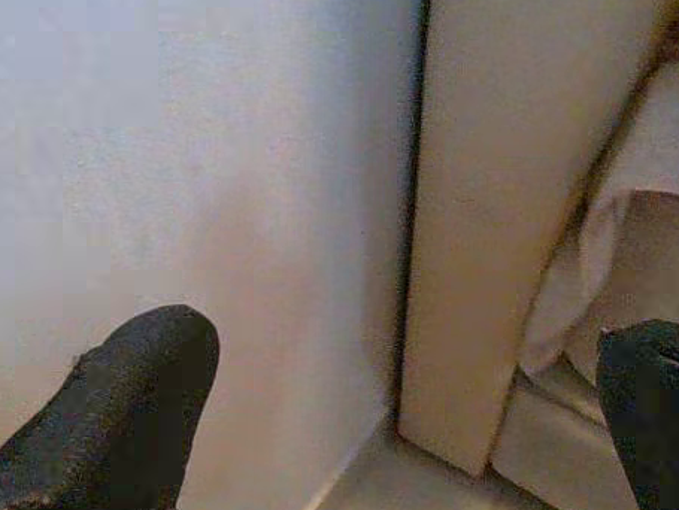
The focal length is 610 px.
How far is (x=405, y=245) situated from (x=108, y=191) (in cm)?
36.9

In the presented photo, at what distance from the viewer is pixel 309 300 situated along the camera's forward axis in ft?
1.66

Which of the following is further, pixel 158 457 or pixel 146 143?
pixel 146 143

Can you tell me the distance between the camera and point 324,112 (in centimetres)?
41.8

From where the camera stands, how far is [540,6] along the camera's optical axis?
395 mm

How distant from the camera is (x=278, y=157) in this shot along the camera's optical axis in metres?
0.40

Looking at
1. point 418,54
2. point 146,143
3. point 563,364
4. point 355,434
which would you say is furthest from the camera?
point 355,434

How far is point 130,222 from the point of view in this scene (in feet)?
1.04

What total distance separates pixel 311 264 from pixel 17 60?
0.28 m

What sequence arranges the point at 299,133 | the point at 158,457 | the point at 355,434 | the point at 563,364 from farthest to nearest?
the point at 355,434 → the point at 563,364 → the point at 299,133 → the point at 158,457

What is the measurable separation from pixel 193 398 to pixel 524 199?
44.3cm

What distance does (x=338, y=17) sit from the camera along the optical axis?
0.39 m

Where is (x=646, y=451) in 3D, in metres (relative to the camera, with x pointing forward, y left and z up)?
(0.083, -0.043, -0.028)

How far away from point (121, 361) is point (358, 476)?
0.78 meters

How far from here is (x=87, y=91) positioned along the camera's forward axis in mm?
268

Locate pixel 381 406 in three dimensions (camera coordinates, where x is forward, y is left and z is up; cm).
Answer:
(78.4, -5.5, -19.9)

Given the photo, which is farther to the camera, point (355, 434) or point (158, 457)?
point (355, 434)

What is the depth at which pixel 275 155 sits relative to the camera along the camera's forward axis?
0.39 metres

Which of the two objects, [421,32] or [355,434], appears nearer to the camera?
[421,32]

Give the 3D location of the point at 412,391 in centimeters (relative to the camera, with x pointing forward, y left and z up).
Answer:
(77.0, -9.5, -17.6)

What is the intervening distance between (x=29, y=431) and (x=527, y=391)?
0.65 metres

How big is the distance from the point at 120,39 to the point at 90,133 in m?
0.04

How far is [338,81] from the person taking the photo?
0.42 metres
